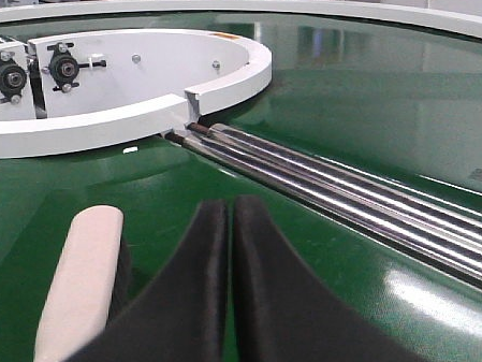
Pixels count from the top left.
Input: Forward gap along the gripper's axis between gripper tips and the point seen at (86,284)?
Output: 6.2 inches
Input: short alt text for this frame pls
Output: Metal rods and pale block on green surface
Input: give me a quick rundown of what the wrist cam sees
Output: A glossy dark green surface fills most of the view, with a white curved-edge structure carrying dark round fittings at the upper left. Shiny metal rods run diagonally toward the right, and a pale-topped block sits at the lower left. A blurry dark shape, probably the gripper, sticks up at the bottom center.
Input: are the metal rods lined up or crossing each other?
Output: They're lined up side by side, roughly parallel.
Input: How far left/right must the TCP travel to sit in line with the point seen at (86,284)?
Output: 3.2 inches to the left
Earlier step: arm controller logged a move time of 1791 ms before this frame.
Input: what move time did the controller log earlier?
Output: It logged 1791 ms.
